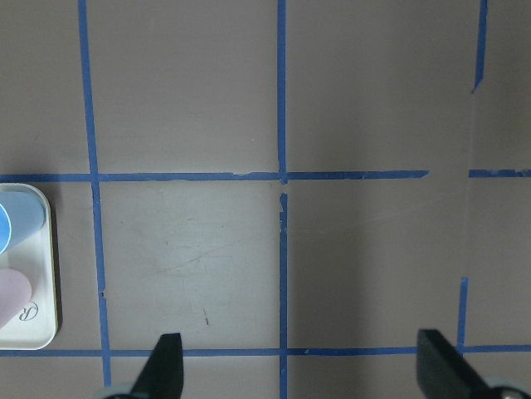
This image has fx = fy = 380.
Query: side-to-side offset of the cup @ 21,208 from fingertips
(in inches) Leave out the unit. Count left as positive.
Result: 11.9
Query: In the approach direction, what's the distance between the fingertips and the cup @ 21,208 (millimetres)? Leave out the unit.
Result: 288
